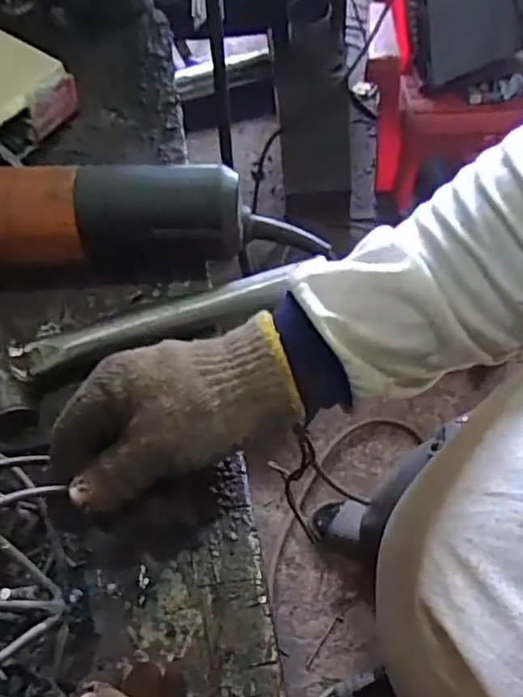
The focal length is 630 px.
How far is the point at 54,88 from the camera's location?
0.527m

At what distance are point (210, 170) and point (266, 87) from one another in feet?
4.754

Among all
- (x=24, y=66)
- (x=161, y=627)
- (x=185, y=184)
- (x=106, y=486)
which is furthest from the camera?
(x=24, y=66)

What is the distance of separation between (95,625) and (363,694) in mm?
924

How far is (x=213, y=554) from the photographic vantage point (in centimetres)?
37.1

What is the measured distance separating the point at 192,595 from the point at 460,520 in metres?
0.172

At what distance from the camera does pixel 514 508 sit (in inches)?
10.12

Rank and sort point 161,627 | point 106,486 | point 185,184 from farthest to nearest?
1. point 185,184
2. point 161,627
3. point 106,486

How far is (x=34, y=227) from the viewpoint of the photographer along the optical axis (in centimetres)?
43.7

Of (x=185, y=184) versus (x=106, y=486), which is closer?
(x=106, y=486)

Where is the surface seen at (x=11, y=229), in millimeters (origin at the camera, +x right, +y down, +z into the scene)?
(-161, -69, 438)

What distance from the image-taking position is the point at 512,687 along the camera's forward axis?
0.220 m

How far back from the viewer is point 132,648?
346 mm

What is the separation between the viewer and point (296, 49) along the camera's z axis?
1.452m

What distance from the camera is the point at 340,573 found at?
47.38 inches

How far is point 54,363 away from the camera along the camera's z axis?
425 mm

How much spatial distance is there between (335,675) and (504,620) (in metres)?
1.011

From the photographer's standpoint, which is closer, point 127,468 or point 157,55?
point 127,468

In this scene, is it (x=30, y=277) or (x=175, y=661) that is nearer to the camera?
(x=175, y=661)

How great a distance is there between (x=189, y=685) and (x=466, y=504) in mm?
191

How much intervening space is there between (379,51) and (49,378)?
1205mm

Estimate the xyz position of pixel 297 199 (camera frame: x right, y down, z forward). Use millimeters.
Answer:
(85, -313, 1534)

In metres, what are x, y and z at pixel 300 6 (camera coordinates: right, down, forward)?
(0.081, -0.644, 1.419)
